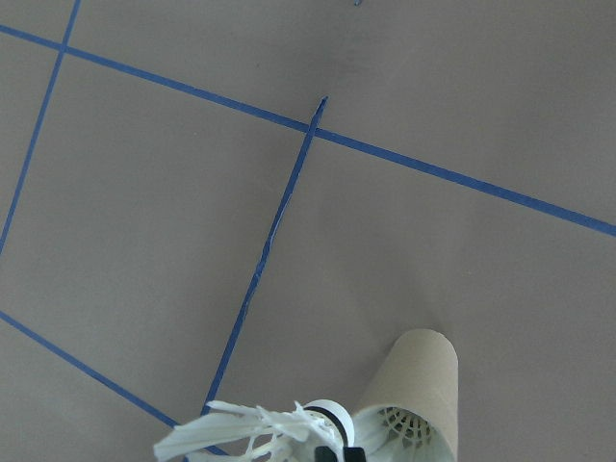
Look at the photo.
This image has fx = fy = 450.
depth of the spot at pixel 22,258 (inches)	25.7
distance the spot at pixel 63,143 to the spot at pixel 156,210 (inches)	7.3
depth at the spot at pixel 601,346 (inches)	16.3
